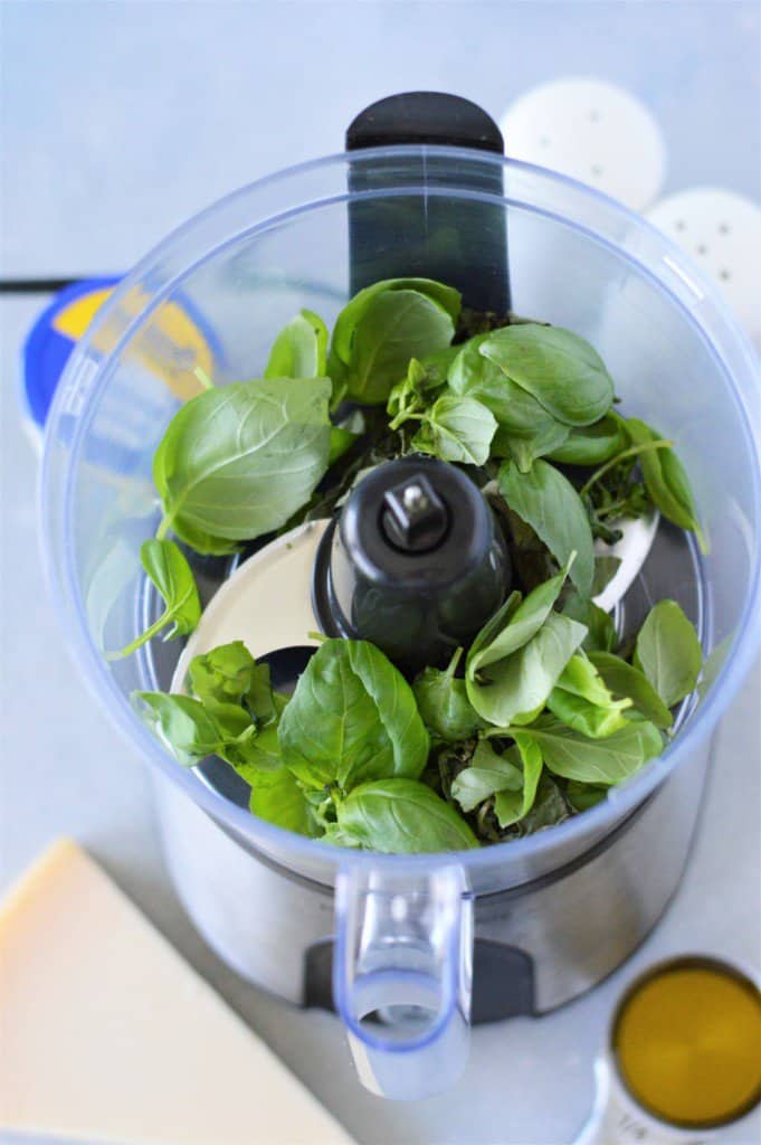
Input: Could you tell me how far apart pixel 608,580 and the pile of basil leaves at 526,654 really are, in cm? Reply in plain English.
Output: Around 8.5cm, point to point.
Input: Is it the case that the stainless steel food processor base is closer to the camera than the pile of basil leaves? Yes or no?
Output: No.
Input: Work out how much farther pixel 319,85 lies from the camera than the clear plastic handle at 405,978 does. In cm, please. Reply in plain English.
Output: by 29.4cm
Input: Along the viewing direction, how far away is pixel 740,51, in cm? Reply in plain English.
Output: I'd say 83.7cm.
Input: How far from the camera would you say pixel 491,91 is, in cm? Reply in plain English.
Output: Estimated at 83.6cm.
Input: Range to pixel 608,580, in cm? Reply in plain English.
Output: It's 62.5cm away.
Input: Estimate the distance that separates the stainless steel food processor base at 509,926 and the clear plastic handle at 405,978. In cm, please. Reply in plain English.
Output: It's about 9.4cm.
